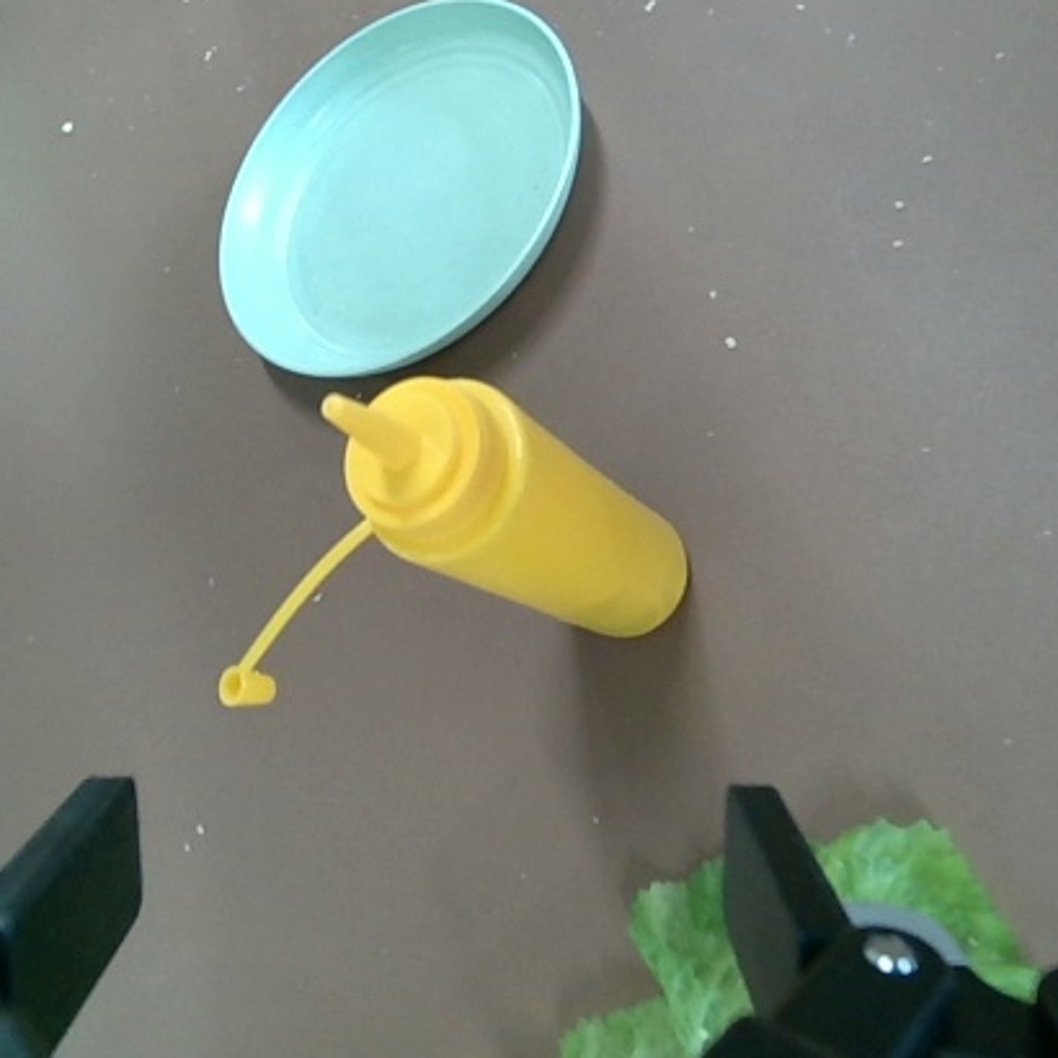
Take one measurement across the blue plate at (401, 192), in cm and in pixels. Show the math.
Physical size ≈ 19.6 cm
Edges: (249, 342), (554, 37)
Size in pixels = √((554 − 249)² + (342 − 37)²) = 431 px
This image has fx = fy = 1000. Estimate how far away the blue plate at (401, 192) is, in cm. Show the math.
Distance from the camera = focal length × physical size / size in pixels = 1000 × 19.6 / 431 = 45.5 cm
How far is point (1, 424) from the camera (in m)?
0.59
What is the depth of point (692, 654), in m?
0.34
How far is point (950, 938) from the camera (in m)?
0.27
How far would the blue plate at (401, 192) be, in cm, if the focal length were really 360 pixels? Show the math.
Distance from the camera = focal length × physical size / size in pixels = 360 × 19.6 / 431 = 16.4 cm
